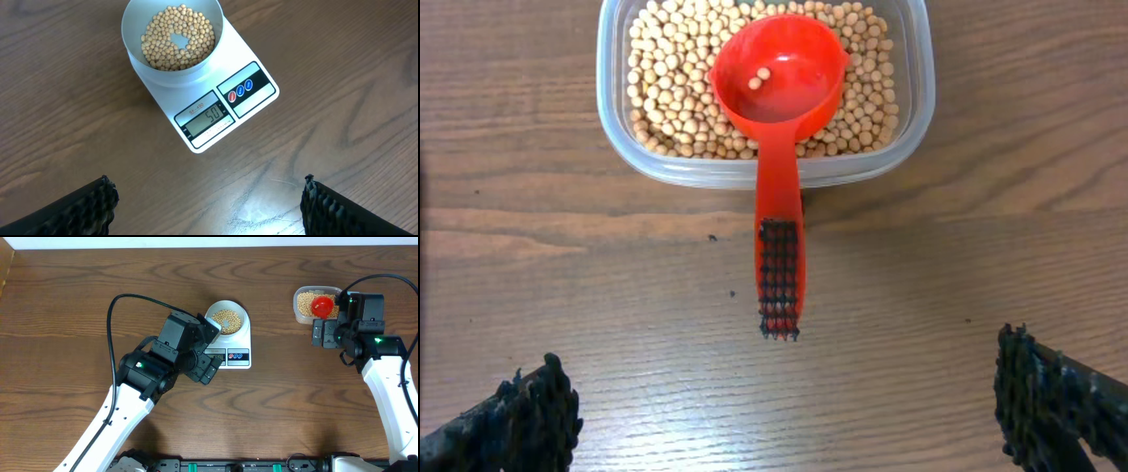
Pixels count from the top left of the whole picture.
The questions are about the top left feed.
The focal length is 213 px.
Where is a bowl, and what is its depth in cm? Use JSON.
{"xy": [171, 64], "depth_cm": 26.7}
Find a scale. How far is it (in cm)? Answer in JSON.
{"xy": [251, 107], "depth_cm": 29.9}
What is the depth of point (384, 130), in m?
0.305
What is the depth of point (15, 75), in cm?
32.5
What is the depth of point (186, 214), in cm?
29.2
